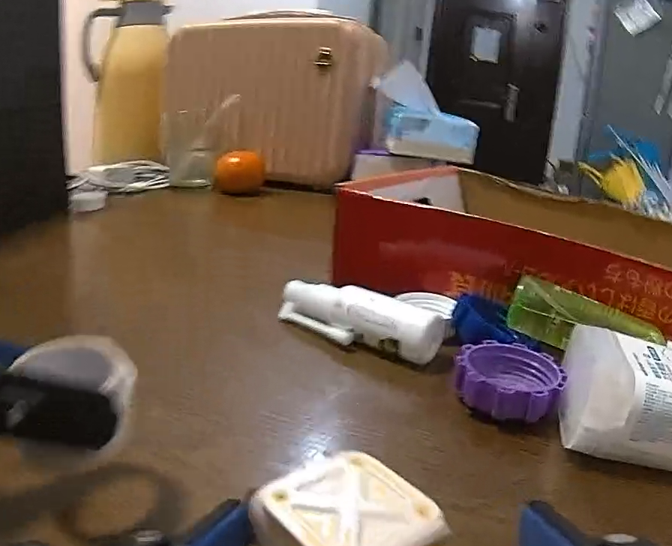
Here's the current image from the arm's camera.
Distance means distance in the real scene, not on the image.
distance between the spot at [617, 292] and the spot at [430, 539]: 22.6 cm
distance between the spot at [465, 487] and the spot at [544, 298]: 12.9 cm
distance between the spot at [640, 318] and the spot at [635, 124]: 299.6 cm
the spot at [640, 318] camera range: 28.2 cm
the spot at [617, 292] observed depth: 28.6 cm
